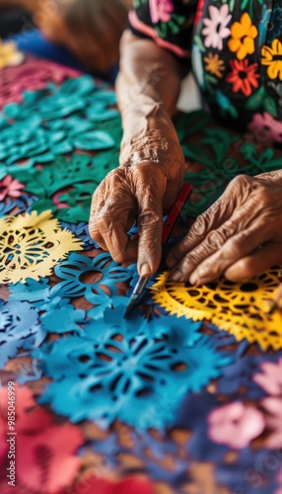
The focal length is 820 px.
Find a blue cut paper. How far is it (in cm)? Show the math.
Location: (126, 370)
Edge pixels: (49, 376), (229, 361)
Size in the image = sqrt((229 - 49)**2 + (376 - 361)**2) = 181 px
Real size ~ 15.5 cm
Depth = focal length * real size / size in the image = 820 * 15.5 / 181 = 70.2 cm
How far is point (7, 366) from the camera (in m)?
0.738
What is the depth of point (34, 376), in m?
0.722
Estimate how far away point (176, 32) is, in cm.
101.7
